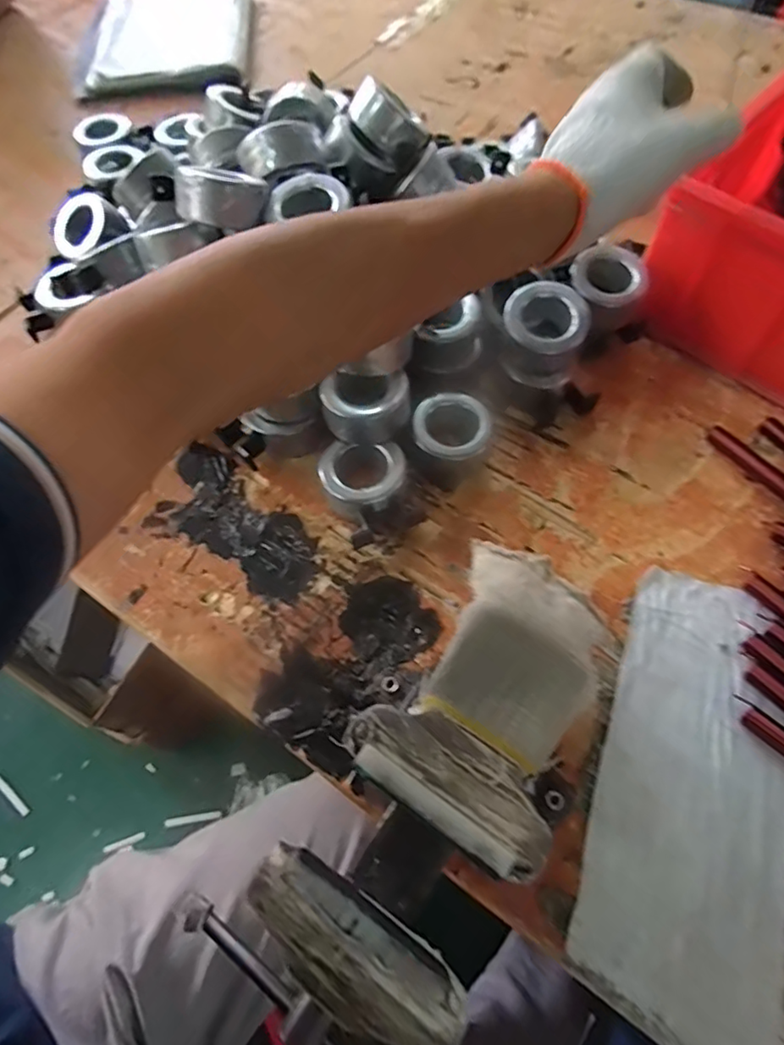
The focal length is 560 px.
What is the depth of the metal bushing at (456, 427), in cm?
48.2
